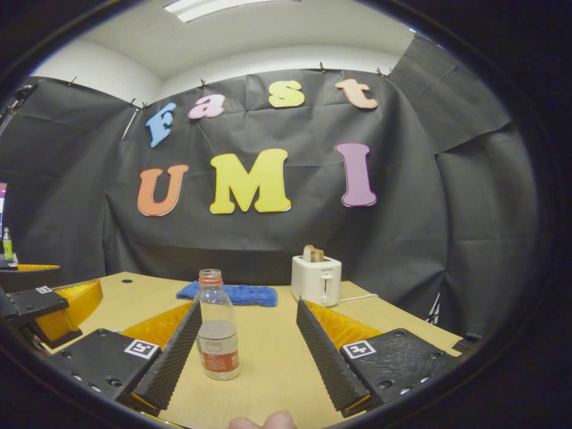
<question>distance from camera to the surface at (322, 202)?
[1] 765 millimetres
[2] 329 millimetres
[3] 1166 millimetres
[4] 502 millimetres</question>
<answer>1</answer>
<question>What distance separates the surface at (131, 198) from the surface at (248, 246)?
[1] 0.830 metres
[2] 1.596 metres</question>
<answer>1</answer>
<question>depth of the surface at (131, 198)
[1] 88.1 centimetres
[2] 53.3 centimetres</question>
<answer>1</answer>
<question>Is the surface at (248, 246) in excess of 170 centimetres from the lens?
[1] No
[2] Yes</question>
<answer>1</answer>
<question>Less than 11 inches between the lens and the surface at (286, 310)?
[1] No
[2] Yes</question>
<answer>1</answer>
